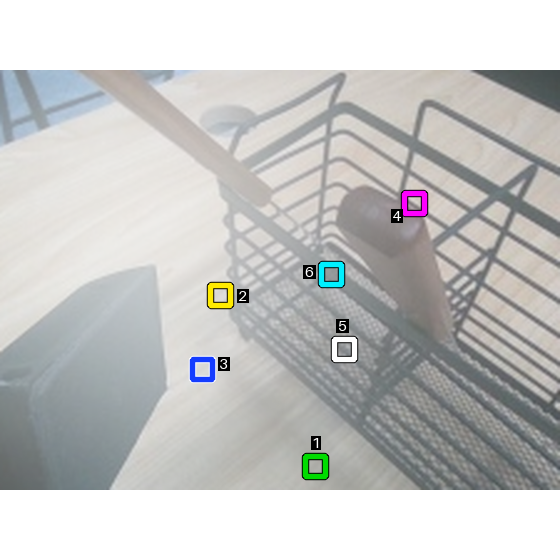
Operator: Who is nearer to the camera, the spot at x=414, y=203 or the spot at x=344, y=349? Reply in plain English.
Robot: I'd say the spot at x=344, y=349.
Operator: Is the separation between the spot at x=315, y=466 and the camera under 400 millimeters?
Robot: yes
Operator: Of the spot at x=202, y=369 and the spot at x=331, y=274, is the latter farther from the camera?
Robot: no
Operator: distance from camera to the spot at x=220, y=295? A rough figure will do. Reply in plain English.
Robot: Roughly 343 millimeters.
